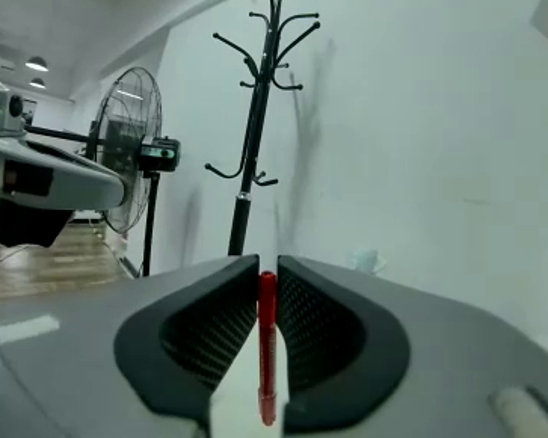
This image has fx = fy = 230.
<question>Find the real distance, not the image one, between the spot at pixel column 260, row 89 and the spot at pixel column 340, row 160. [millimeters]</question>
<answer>357 mm</answer>
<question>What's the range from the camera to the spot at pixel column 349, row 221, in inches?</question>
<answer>29.2 in</answer>
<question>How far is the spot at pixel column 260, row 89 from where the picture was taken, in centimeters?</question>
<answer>63.0 cm</answer>
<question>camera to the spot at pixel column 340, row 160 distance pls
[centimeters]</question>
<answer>73.6 cm</answer>
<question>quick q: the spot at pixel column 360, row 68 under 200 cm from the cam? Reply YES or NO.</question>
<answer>YES</answer>
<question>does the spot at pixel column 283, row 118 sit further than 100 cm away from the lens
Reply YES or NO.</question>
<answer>NO</answer>
